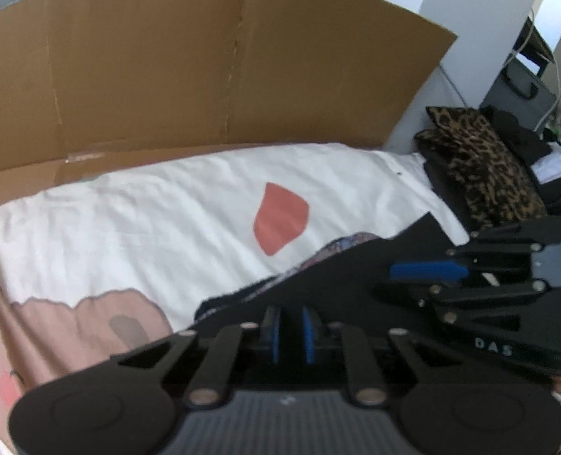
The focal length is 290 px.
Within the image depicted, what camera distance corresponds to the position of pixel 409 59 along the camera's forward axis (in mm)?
265

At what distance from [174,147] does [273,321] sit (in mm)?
287

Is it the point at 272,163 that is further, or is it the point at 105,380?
the point at 272,163

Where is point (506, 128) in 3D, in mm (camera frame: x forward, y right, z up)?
(371, 406, 189)

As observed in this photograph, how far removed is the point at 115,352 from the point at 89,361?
0.069 feet

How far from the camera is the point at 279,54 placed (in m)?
0.258

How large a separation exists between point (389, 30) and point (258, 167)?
0.211 metres

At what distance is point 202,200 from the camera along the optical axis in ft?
0.827

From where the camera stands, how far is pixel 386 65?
0.278m

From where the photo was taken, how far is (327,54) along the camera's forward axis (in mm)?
263

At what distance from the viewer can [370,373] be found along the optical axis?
0.062m

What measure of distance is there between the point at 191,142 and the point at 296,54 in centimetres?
16.2

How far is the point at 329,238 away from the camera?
10.04 inches

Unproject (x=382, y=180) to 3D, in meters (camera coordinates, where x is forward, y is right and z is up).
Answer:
(0.307, 0.116, 0.055)

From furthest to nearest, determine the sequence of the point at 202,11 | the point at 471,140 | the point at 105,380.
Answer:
1. the point at 471,140
2. the point at 202,11
3. the point at 105,380

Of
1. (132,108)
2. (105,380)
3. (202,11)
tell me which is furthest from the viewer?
(132,108)

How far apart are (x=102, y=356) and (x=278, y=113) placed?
30.4 centimetres

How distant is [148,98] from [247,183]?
15.3 centimetres

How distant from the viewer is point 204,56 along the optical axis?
0.809 ft

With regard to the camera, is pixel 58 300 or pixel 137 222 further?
pixel 137 222

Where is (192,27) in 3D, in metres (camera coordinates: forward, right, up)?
(0.219, -0.087, 0.197)

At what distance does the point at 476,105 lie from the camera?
38.1cm

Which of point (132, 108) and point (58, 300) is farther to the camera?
point (132, 108)
